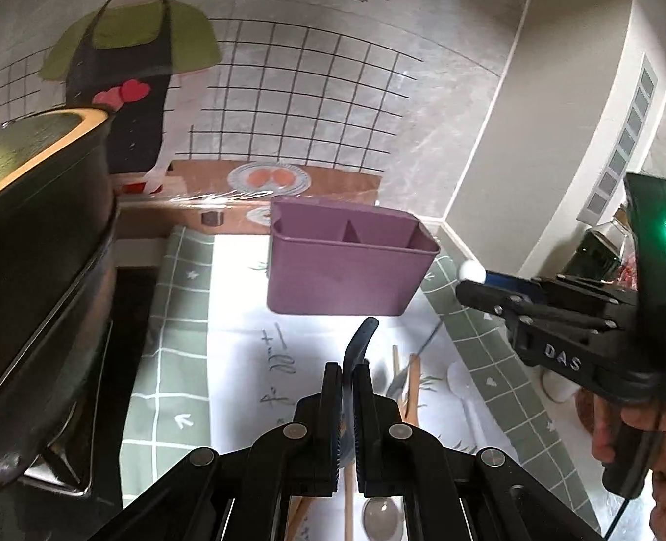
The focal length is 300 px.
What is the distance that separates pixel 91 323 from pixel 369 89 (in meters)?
0.40

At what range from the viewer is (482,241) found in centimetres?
43.9

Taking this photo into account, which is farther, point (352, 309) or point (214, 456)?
point (352, 309)

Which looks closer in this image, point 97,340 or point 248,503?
point 248,503

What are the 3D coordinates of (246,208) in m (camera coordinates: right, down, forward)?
(-0.124, -0.090, 0.417)

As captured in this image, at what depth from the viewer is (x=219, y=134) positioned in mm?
347

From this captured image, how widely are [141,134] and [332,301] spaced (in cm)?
33.4

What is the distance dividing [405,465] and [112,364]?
0.980 ft

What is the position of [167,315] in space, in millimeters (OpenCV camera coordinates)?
(-179, 46, 288)

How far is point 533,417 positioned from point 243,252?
45.0 centimetres

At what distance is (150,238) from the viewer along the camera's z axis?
39.4 cm

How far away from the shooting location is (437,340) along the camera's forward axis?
0.37 meters

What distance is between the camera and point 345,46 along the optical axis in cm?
30.5

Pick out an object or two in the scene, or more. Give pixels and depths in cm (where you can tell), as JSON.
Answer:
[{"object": "spoon", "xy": [383, 519], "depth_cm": 18.6}, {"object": "purple utensil holder", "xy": [349, 264], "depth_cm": 31.2}, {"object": "dark blue-handled utensil", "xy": [361, 337]}, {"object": "large black pot", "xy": [25, 274]}, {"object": "green checked mat", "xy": [182, 313], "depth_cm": 30.1}]

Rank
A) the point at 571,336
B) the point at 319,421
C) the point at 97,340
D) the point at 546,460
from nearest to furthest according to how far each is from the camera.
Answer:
1. the point at 319,421
2. the point at 571,336
3. the point at 97,340
4. the point at 546,460

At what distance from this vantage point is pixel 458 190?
49.2 centimetres

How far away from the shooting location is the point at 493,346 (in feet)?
1.22

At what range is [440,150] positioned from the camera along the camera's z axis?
17.18 inches
